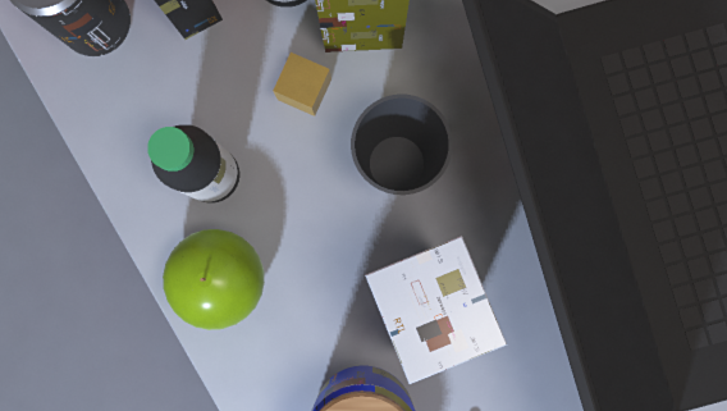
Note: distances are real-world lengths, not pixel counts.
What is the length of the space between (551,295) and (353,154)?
18.6cm

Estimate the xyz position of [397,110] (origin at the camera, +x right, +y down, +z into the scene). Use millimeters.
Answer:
(27, -75, 629)

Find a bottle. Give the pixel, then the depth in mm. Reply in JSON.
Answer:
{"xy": [193, 163], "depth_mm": 573}

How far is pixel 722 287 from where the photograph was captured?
0.68 m

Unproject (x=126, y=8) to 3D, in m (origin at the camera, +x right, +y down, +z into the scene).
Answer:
(-0.212, -0.176, 0.701)

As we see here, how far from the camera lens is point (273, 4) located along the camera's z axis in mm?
716

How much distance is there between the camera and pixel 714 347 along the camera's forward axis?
0.68 meters

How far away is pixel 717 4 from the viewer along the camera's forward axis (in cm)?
70.2

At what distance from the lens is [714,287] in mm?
680

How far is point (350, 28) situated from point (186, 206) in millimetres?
214

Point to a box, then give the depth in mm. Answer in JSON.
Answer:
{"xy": [435, 310], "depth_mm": 480}

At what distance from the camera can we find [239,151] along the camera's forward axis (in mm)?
705

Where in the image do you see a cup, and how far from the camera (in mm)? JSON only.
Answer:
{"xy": [401, 144], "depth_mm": 701}

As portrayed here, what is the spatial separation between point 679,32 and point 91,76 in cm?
52.4

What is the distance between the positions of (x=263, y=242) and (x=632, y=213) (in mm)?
323

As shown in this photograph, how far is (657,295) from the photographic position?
68.0 centimetres

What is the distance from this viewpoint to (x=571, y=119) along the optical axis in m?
0.64
